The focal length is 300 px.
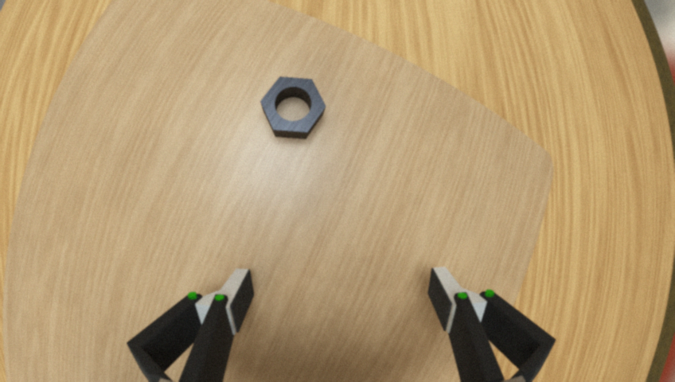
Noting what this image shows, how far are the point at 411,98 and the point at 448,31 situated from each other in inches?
2.91

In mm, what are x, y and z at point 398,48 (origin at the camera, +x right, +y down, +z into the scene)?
(43, -100, 189)

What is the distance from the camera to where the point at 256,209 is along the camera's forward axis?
0.551 feet

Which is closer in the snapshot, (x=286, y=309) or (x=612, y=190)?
(x=286, y=309)

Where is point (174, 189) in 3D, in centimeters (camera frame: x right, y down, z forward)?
(-9.9, -0.1, 16.1)

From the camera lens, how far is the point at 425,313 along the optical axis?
0.18 m

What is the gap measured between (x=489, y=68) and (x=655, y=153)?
0.35 m

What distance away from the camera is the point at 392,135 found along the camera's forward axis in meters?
0.18

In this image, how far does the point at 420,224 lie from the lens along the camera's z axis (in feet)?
0.60

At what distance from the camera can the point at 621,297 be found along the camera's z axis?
0.722 feet

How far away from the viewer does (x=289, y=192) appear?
0.17m

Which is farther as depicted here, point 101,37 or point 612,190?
point 612,190

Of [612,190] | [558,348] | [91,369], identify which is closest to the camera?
[91,369]

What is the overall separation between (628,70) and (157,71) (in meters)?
0.55

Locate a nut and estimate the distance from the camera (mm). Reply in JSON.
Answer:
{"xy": [294, 91], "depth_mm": 165}

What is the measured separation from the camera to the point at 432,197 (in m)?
0.18

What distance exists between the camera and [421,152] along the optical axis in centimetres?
18.5

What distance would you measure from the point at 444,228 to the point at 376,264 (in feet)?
0.17
